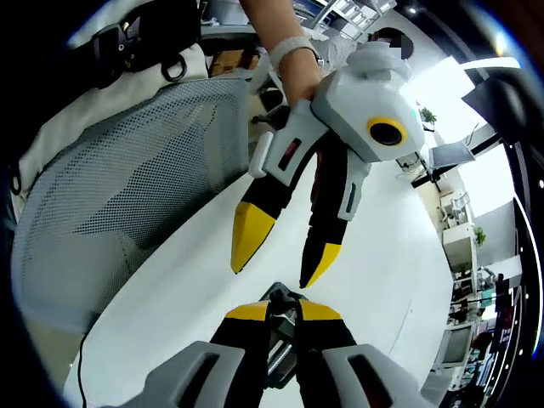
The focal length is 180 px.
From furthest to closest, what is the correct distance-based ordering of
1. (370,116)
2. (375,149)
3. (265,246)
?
(265,246) > (375,149) > (370,116)

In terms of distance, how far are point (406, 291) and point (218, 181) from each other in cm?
58.1

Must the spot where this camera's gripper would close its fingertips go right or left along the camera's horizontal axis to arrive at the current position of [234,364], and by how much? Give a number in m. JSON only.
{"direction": "left", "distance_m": 0.019}

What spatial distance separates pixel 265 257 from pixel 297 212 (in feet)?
0.332

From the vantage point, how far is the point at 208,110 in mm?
189

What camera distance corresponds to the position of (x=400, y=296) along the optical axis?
394 mm

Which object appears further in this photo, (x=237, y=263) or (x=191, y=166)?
(x=191, y=166)

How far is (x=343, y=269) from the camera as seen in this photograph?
13.01 inches

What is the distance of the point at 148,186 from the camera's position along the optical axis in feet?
0.613

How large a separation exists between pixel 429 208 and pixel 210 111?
4093mm

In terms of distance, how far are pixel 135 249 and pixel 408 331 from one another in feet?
2.391

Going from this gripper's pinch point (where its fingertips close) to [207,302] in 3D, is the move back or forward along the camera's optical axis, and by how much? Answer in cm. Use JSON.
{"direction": "forward", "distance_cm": 9.1}

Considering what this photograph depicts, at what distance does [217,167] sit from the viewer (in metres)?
0.264

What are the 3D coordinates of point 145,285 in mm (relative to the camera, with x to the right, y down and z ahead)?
(-184, 95, 184)

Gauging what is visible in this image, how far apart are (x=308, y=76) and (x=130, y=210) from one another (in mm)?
260

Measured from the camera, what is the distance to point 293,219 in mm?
315

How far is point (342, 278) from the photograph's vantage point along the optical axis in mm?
322

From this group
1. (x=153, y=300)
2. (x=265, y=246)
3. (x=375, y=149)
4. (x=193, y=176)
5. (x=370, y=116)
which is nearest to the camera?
(x=370, y=116)

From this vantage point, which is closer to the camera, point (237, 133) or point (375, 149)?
point (375, 149)

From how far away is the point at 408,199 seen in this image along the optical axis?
572mm

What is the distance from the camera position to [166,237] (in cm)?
25.8

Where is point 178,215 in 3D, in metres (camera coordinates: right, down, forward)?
(-0.162, -0.001, 0.257)

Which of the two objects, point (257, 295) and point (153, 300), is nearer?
point (153, 300)

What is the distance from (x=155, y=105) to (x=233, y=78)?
10.3 cm

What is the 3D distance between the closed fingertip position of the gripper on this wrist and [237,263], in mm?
44

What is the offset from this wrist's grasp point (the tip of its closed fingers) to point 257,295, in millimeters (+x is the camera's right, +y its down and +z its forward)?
(-37, 56, 123)

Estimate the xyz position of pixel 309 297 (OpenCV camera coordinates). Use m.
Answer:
(0.051, 0.137, 0.282)
